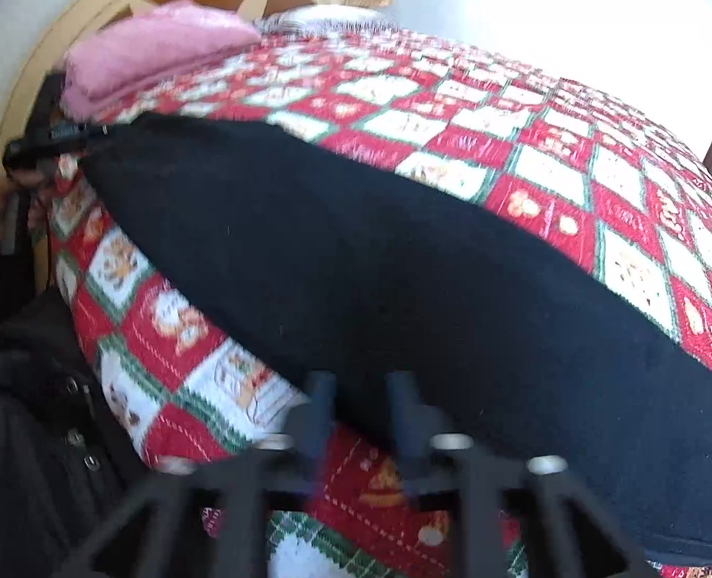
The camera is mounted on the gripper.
What's the distance from my viewpoint to pixel <298, 273> in inches? Approx. 6.8 in
Estimate how far pixel <501, 136> lies from pixel <559, 77> in the physical scene. In inches, please. Approx. 38.6 in
From the camera, how far is pixel <169, 67> in inches? Approx. 22.0 in
Distance from pixel <254, 294> to pixel <169, 67> in inches? Approx. 31.5 in
is pixel <501, 136> nearer to camera compared to pixel <389, 511>
(Y/N) N
